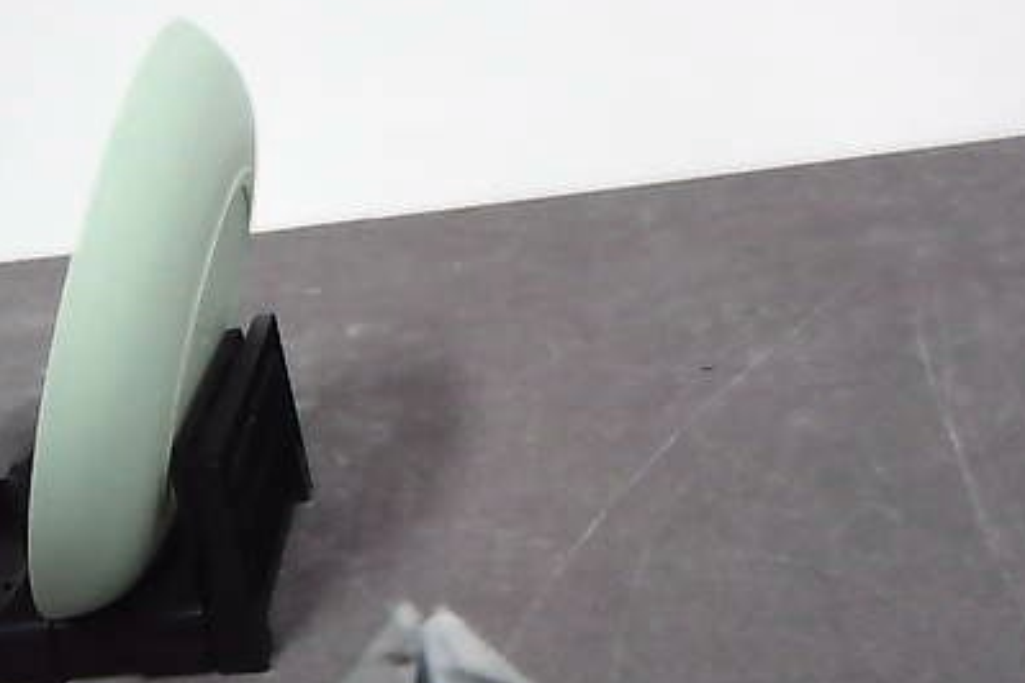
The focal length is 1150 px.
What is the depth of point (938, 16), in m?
0.715
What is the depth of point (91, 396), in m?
0.298
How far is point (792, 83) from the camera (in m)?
0.737
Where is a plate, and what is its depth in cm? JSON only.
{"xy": [155, 278], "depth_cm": 30.9}
